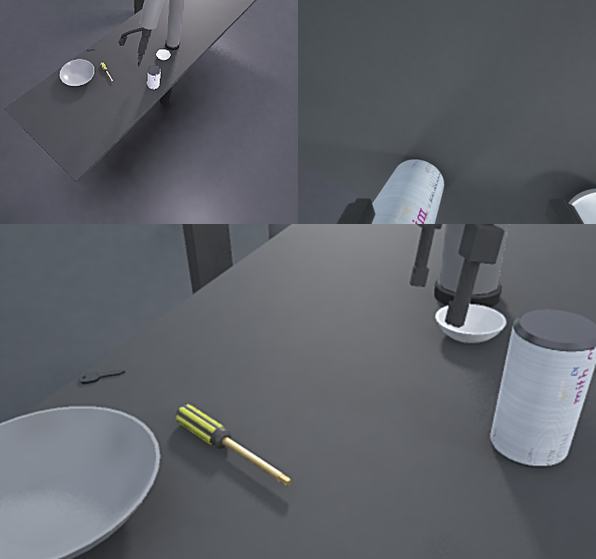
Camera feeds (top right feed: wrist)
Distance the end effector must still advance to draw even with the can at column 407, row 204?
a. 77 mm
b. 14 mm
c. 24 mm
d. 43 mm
d.
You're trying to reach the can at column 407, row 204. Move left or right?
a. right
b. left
b.
